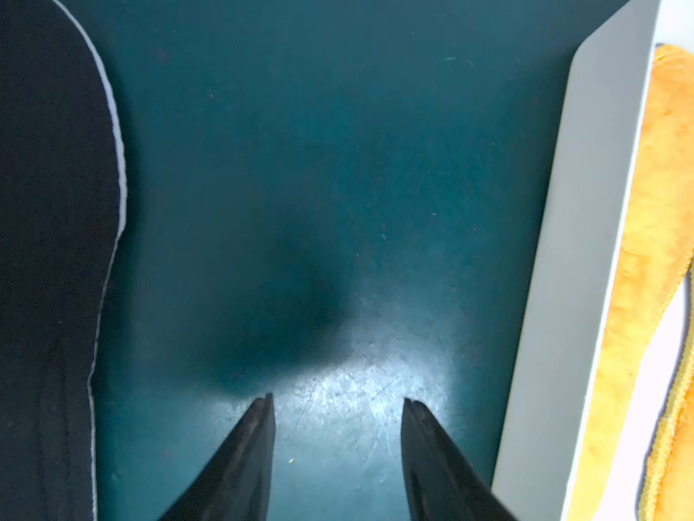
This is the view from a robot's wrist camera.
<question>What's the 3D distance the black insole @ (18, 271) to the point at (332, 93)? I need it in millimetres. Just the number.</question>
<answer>134</answer>
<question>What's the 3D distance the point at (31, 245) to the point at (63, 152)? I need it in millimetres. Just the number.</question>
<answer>34</answer>
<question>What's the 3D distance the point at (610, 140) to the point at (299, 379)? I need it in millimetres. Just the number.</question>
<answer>149</answer>
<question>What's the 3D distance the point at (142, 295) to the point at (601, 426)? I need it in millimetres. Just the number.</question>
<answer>220</answer>
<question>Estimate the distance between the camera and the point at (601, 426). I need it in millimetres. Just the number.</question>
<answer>149</answer>
